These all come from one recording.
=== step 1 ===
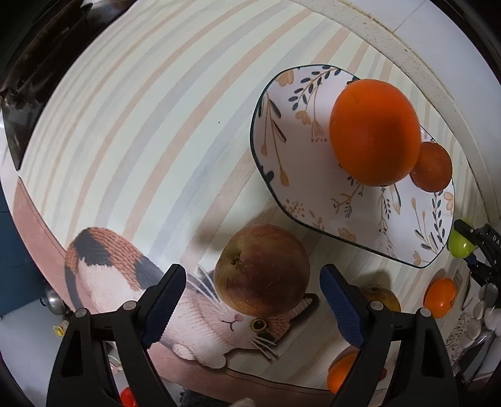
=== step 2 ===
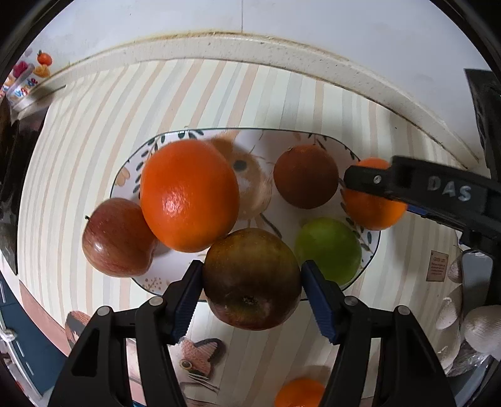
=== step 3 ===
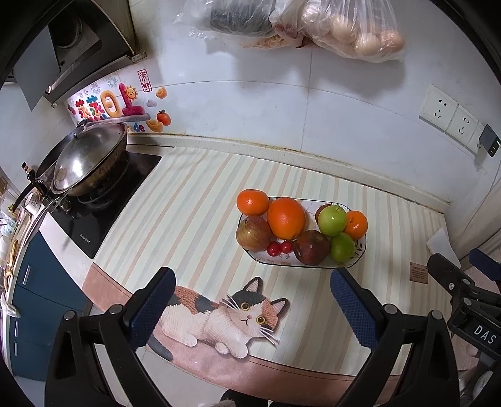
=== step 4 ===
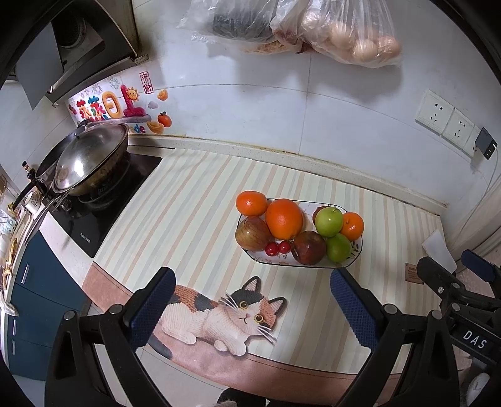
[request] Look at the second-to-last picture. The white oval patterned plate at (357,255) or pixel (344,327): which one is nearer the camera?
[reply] Depth-wise, of the white oval patterned plate at (357,255) and pixel (344,327), the nearer is pixel (344,327).
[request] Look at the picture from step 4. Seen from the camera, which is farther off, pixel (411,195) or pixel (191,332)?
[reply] Of pixel (411,195) and pixel (191,332), the more distant from the viewpoint is pixel (411,195).
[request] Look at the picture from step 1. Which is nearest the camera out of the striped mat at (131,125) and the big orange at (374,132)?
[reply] Between the striped mat at (131,125) and the big orange at (374,132), the lens is nearest to the big orange.
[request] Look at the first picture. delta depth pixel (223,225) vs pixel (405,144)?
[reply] The range offset of pixel (223,225) beyond pixel (405,144) is 6.8 centimetres.
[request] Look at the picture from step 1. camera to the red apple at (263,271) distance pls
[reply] The distance from the camera to the red apple at (263,271) is 10.1 centimetres.
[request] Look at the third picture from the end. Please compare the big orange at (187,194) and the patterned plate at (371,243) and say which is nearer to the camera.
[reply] In the comparison between the big orange at (187,194) and the patterned plate at (371,243), the closer to the camera is the big orange.
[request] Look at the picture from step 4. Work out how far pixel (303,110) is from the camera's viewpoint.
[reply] Along the camera's viewing axis, pixel (303,110) is 39.7 centimetres out.
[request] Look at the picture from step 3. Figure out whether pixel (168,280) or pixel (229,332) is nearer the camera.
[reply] Measured from the camera, the closer of pixel (229,332) and pixel (168,280) is pixel (168,280).
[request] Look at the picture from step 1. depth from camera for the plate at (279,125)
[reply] The camera is separated from the plate at (279,125) by 14.6 centimetres.
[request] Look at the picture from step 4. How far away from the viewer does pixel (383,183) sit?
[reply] Pixel (383,183) has a depth from the camera of 45.4 centimetres.
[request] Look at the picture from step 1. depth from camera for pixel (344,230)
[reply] Along the camera's viewing axis, pixel (344,230) is 14.4 centimetres out.
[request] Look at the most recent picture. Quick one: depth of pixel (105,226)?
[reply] Pixel (105,226) lies at roughly 44.7 centimetres from the camera.
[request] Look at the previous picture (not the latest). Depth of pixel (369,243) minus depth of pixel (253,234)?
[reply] The difference in camera distance, pixel (369,243) minus pixel (253,234), is 5.4 centimetres.
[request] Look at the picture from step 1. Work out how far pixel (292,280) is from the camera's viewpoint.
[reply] Pixel (292,280) is at a depth of 10.5 centimetres.
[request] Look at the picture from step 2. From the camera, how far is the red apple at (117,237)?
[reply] The red apple at (117,237) is at a depth of 11.1 centimetres.
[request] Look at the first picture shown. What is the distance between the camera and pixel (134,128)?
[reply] The depth of pixel (134,128) is 15.2 centimetres.
